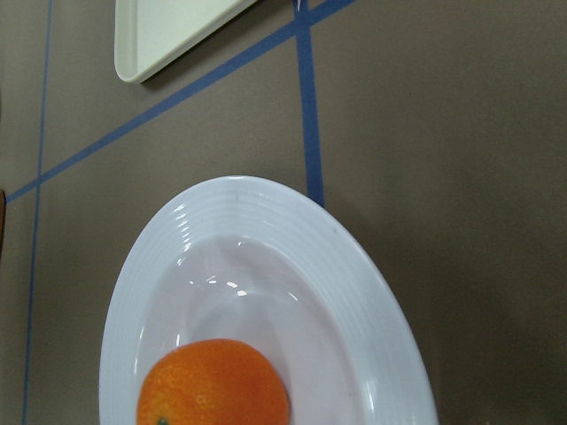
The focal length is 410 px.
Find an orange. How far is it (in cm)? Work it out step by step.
Position in the image: (211, 381)
Endpoints: (143, 382), (281, 382)
Size in pixels = 281 − 143 = 138 px
Physical size ≈ 6.4 cm
Distance = focal length × physical size ÷ size in pixels = 410 × 6.4 ÷ 138 = 19.0 cm
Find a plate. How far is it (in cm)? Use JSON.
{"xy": [241, 258], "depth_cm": 21.1}
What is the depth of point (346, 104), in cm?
20.7
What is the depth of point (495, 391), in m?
0.15
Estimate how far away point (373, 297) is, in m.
0.15
